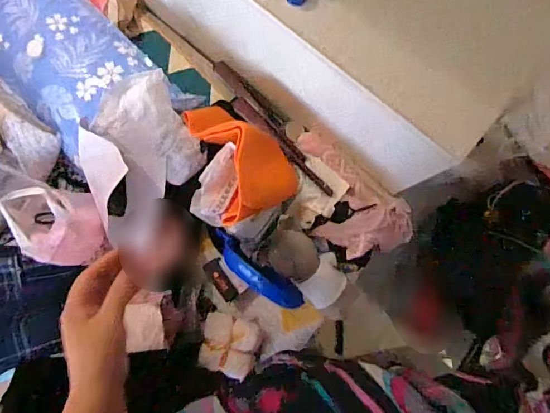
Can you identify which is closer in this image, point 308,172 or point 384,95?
point 384,95

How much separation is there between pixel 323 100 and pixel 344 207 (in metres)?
0.248

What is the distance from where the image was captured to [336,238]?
39.75 inches

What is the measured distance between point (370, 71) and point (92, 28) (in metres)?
0.684

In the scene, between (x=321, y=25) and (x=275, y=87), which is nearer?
(x=321, y=25)

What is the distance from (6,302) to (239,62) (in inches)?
29.32

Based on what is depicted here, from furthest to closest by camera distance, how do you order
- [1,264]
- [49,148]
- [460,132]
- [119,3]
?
1. [119,3]
2. [49,148]
3. [1,264]
4. [460,132]

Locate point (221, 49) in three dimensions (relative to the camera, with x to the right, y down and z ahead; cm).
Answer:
(-12.8, -37.6, 104.3)

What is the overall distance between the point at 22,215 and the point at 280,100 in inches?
26.08

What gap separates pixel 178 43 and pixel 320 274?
70.7 centimetres

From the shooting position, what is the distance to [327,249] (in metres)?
1.015

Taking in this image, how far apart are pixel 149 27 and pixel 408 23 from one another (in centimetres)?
73.8

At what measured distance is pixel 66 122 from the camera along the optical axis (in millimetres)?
979

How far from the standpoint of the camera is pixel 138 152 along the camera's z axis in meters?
0.931

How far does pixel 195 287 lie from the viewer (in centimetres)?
105.4

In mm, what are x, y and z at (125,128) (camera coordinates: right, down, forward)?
(-314, -164, 911)

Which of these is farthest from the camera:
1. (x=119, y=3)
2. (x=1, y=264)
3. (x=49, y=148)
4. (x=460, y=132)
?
(x=119, y=3)

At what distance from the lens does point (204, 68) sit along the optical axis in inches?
44.60

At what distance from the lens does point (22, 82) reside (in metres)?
0.975

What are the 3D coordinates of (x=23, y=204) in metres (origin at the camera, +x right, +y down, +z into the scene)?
(-0.579, -0.004, 0.999)

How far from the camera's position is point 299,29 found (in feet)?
2.196

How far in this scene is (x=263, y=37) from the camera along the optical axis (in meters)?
0.987

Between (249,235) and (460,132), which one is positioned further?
(249,235)
